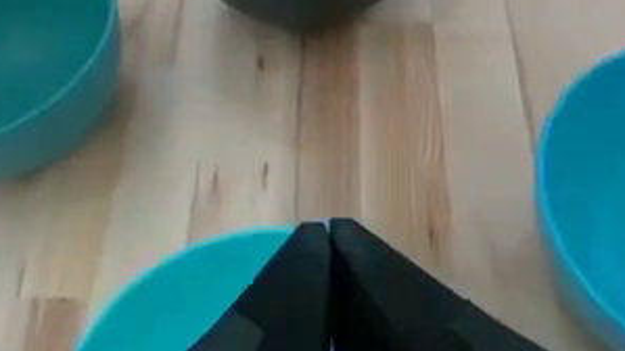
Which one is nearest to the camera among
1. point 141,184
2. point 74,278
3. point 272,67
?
point 74,278

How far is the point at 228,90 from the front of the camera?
0.392 meters

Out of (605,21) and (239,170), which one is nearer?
(239,170)

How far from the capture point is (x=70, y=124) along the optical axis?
12.93 inches

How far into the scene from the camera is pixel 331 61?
399mm

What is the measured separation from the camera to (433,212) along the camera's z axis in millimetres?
344

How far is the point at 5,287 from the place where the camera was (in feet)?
1.096

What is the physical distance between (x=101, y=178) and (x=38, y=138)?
2.09 inches

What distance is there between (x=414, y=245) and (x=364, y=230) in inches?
9.44

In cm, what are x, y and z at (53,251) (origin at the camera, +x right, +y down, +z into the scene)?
(-13.4, 3.9, 34.3)

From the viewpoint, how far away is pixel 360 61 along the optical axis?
397 mm

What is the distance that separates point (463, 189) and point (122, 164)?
0.182 meters

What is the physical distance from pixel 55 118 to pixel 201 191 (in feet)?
0.279

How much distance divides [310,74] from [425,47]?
2.74 inches

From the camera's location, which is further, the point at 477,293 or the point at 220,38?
the point at 220,38

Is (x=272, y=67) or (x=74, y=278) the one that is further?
(x=272, y=67)

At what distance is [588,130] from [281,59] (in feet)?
0.585

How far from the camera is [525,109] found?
0.373m

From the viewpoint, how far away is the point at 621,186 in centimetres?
32.0

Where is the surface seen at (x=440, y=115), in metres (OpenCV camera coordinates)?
(0.068, -0.033, 0.374)

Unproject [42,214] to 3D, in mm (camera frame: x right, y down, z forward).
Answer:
(-145, 21, 355)

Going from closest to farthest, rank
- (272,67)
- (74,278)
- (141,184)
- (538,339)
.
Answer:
(538,339), (74,278), (141,184), (272,67)

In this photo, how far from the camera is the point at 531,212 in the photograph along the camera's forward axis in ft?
1.122
